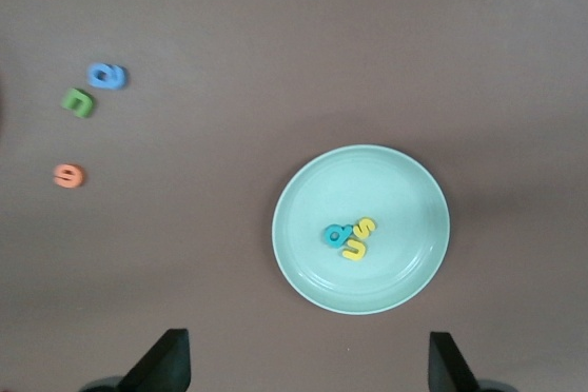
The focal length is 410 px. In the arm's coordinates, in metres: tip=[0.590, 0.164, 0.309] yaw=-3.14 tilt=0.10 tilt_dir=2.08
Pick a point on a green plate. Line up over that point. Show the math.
Green plate: at (364, 180)
Spot straight below the gripper: (314, 192)
Offset right in the picture ≈ 0.056 m
Offset up in the picture ≈ 0.011 m
Picture right, in the arm's axes = (cos(yaw), sin(yaw)) = (cos(-3.14), sin(-3.14)) = (-1.000, -0.002)
Picture up, in the arm's axes = (-sin(yaw), cos(yaw)) = (0.002, -1.000)
Move = offset right * picture right + offset up * picture up = 0.056 * (-1.000, -0.002) + 0.011 * (0.002, -1.000) = (-0.056, -0.011) m
Goal = tip + move = (0.590, 0.164) + (-0.056, -0.011) = (0.534, 0.153) m
Length of the move = sqrt((-0.056)^2 + (-0.011)^2) = 0.057 m
Lined up already (within 0.02 m)? 0.057 >= 0.02, so no
